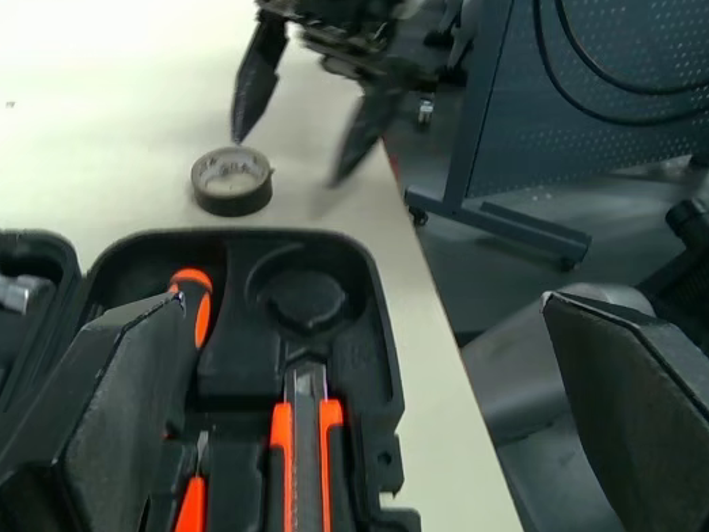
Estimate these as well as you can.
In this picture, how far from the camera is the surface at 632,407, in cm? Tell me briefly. Seen from the camera, the surface at 632,407 lies at a depth of 7.7 cm.
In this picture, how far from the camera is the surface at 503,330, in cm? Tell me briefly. Seen from the camera, the surface at 503,330 lies at a depth of 46.2 cm.
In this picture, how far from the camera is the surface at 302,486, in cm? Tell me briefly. Seen from the camera, the surface at 302,486 lies at a depth of 18.4 cm.
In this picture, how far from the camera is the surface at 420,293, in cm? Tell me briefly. Seen from the camera, the surface at 420,293 lies at a depth of 27.9 cm.
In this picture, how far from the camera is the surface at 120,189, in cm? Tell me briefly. Seen from the camera, the surface at 120,189 lies at a depth of 32.8 cm.
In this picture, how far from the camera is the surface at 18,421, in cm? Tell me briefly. Seen from the camera, the surface at 18,421 lies at a depth of 5.9 cm.
